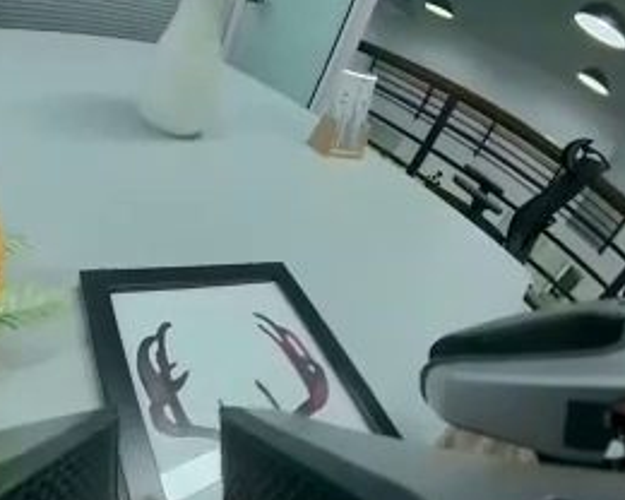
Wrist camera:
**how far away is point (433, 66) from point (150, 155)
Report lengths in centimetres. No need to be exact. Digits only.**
571

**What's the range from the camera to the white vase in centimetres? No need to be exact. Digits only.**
35

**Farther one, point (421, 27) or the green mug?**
not in view

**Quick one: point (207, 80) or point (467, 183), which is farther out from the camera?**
point (467, 183)

